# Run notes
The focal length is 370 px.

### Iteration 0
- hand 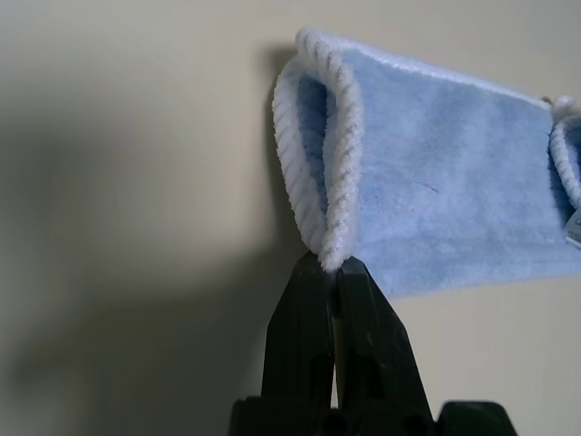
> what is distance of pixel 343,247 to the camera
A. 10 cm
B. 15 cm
A.
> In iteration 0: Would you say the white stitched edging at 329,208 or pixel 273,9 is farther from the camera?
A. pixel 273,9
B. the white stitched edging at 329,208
A.
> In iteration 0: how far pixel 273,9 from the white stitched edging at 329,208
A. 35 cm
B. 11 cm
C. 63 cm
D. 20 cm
B.

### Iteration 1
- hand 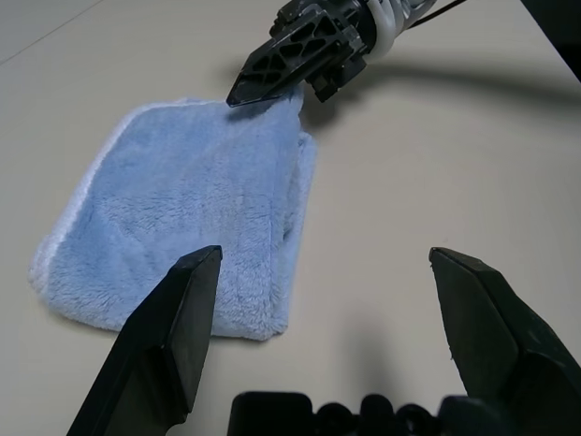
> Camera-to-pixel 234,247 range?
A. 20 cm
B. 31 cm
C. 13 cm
A.
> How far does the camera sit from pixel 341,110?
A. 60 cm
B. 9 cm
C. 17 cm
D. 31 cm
D.
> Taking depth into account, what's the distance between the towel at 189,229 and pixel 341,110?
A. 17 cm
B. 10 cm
A.
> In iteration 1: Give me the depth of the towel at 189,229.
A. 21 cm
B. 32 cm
A.
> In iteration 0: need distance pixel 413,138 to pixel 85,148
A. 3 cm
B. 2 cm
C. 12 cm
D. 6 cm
C.
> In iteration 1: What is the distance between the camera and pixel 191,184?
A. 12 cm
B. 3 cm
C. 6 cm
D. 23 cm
D.
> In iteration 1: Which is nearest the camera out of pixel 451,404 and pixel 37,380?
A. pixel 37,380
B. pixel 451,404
B.
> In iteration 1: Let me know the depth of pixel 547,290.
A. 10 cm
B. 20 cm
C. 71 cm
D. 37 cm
B.
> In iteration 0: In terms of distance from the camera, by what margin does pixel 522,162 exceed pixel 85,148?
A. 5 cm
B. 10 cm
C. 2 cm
A.
